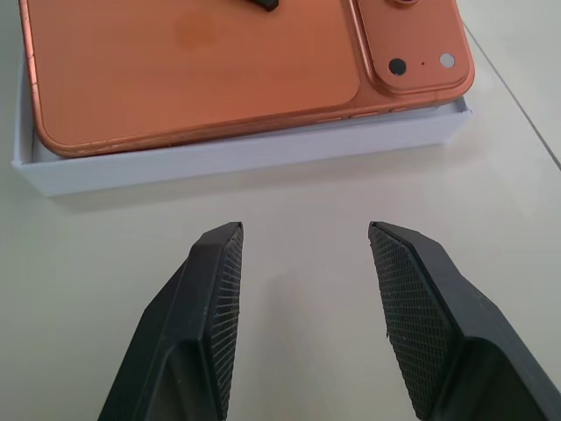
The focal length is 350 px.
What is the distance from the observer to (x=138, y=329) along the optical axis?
0.201ft

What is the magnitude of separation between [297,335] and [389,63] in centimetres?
11.6

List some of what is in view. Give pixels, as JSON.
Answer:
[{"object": "phone", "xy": [193, 70]}]

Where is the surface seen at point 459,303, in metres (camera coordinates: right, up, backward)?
(0.033, -0.017, -0.061)

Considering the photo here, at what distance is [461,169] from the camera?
17.9 centimetres

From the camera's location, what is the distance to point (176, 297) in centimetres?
6.5

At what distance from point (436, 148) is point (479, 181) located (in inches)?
1.07

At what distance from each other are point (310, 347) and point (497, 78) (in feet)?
0.685

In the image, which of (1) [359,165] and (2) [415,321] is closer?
(2) [415,321]

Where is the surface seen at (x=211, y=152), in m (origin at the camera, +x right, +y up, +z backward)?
(-0.026, 0.024, -0.142)

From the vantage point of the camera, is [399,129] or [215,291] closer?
[215,291]

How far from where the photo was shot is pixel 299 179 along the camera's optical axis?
0.164m

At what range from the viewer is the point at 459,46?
0.153 metres

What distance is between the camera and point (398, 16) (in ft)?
0.493

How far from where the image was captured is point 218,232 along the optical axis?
0.287 feet

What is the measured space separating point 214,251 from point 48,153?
10.5 centimetres

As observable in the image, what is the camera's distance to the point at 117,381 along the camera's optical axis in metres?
0.055

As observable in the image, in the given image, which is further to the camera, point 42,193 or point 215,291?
point 42,193
